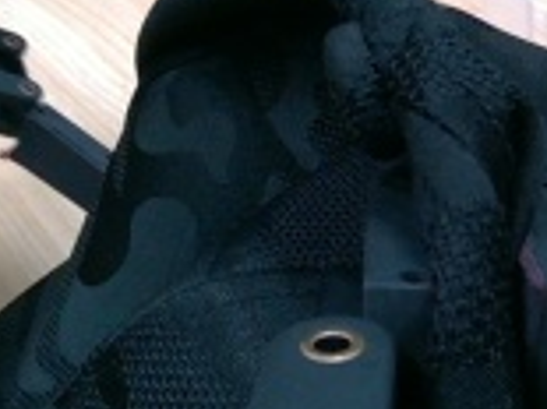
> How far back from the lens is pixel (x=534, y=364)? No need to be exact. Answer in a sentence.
The camera is separated from pixel (x=534, y=364) by 3 inches.
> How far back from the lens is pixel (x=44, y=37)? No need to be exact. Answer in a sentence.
The camera is separated from pixel (x=44, y=37) by 19 inches.
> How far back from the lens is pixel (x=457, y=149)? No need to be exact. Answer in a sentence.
The camera is separated from pixel (x=457, y=149) by 3 inches.
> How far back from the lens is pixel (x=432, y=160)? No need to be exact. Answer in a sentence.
The camera is separated from pixel (x=432, y=160) by 3 inches.
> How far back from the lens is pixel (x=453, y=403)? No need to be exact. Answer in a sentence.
The camera is separated from pixel (x=453, y=403) by 3 inches.
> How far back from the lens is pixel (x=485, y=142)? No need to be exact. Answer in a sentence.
The camera is separated from pixel (x=485, y=142) by 3 inches.
